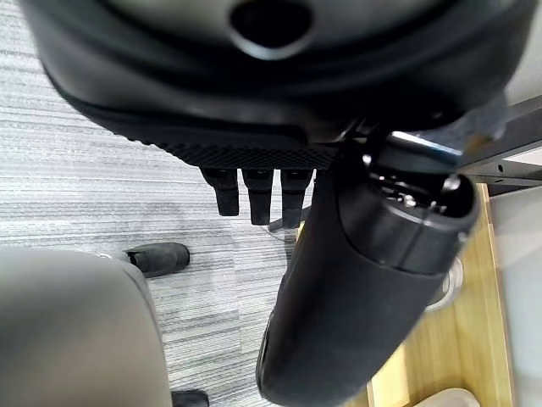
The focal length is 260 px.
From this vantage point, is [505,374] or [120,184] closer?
[505,374]

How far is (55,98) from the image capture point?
0.489m

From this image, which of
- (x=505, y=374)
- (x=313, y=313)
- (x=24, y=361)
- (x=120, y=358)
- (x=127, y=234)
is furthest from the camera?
(x=127, y=234)

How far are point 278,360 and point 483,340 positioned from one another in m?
0.496

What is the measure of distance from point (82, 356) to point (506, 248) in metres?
0.539

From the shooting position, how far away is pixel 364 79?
0.151 feet

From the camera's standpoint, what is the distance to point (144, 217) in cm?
52.4

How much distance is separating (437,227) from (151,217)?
0.565m

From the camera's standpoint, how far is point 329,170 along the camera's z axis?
6.5 cm

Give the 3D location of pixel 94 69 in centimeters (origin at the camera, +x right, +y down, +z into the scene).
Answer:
(-3.4, -2.5, 4.6)

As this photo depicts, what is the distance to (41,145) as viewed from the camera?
1.554 ft

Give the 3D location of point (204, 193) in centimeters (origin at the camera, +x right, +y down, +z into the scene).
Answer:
(-17.5, -4.4, 57.1)

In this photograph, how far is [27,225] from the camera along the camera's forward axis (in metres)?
0.457

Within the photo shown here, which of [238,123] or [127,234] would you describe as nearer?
[238,123]

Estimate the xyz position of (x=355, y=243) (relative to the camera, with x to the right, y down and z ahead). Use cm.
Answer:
(1.5, 0.6, 5.5)

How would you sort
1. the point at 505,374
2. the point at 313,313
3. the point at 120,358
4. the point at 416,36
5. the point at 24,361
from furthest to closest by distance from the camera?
the point at 505,374 > the point at 120,358 > the point at 24,361 > the point at 313,313 > the point at 416,36

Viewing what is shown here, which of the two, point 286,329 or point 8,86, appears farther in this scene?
point 8,86

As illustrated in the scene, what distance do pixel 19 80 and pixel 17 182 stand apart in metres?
0.194

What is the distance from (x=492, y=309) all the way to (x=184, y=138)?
0.526m

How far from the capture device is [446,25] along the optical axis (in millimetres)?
38

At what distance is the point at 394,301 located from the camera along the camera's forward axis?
5.9 centimetres

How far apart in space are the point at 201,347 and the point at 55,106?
556 mm

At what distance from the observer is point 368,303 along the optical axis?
6.0 centimetres
